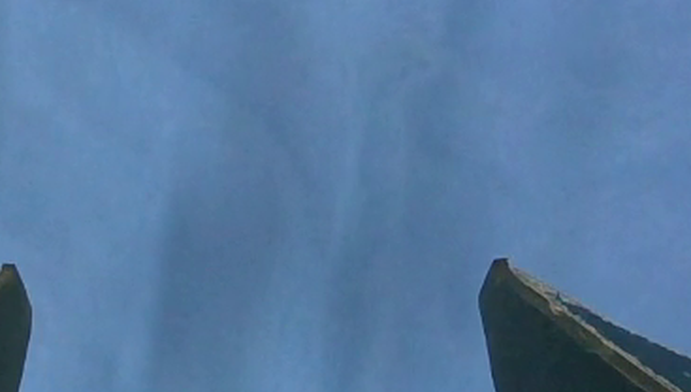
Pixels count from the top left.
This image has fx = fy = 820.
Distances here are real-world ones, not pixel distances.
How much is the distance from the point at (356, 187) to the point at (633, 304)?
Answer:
8.5 cm.
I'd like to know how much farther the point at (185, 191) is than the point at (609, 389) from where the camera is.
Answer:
11.1 cm.
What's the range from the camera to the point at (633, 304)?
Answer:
23.5 cm.
